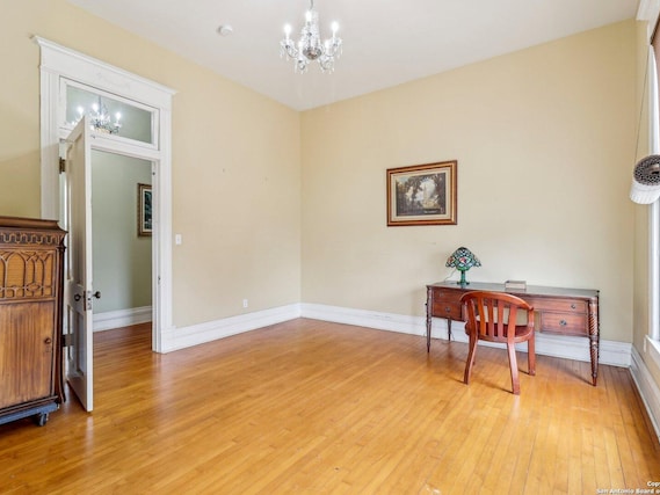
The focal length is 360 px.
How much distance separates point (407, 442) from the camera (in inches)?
87.4

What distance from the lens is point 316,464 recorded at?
2.00m

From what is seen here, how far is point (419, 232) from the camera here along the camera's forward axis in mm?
4749

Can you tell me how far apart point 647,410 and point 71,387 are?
14.8ft

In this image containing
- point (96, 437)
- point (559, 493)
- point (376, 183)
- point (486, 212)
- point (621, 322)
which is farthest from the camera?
point (376, 183)

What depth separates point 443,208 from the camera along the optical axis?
4.55m

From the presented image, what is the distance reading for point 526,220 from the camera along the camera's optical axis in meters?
4.01

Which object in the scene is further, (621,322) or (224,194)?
(224,194)

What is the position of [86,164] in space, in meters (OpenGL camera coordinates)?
(-1.79, 0.61, -2.59)

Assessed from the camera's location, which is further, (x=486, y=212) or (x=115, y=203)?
(x=115, y=203)

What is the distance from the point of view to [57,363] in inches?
98.2

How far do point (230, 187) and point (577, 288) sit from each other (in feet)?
13.8

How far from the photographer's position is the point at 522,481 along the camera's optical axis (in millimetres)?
1854

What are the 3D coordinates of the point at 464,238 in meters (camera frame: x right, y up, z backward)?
(1.65, 0.12, -4.40)

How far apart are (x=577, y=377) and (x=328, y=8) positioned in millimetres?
4058

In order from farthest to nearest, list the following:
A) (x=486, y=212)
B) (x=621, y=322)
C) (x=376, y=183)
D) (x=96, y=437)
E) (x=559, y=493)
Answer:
(x=376, y=183), (x=486, y=212), (x=621, y=322), (x=96, y=437), (x=559, y=493)

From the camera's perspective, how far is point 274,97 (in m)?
5.34

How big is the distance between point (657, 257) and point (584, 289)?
102 centimetres

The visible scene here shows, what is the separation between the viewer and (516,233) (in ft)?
13.3

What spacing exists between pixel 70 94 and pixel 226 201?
1944 mm

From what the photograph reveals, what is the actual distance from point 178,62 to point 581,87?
4415mm

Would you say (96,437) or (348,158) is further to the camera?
(348,158)

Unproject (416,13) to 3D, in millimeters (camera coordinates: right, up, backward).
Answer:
(816, 2205, -3360)
